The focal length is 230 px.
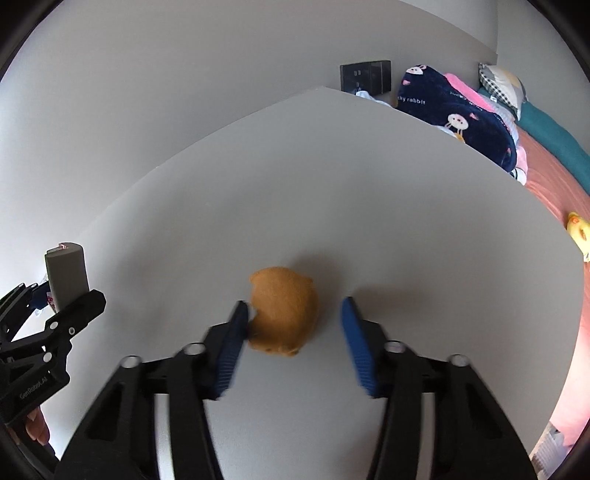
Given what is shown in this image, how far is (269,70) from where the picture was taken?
0.857 ft

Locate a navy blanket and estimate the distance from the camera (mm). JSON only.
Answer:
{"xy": [457, 107], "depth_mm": 301}

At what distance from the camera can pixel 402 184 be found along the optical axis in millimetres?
175

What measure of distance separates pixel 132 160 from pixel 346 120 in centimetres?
28.2

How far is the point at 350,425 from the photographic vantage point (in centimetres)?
8.9

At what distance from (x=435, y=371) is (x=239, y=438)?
0.11 meters

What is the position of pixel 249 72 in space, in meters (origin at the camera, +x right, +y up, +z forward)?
(-0.066, 0.249, 0.247)

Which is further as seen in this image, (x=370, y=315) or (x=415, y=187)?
(x=415, y=187)

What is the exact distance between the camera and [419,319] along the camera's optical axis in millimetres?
116

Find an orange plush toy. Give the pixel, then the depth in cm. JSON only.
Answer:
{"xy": [284, 314], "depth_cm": 10.3}

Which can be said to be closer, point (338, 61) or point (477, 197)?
point (477, 197)

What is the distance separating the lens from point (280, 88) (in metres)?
0.29

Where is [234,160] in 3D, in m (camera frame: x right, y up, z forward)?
(-0.065, 0.093, 0.224)

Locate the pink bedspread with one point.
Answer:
(553, 177)

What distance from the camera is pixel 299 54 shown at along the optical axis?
0.27m

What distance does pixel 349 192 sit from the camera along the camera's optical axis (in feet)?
0.58

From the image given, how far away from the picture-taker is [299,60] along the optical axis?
27.4cm

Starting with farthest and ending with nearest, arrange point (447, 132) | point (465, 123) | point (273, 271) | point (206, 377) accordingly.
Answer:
point (465, 123)
point (447, 132)
point (273, 271)
point (206, 377)

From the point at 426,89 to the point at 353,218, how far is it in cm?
42.7

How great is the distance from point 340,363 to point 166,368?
0.09 meters

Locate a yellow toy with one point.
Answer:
(579,231)
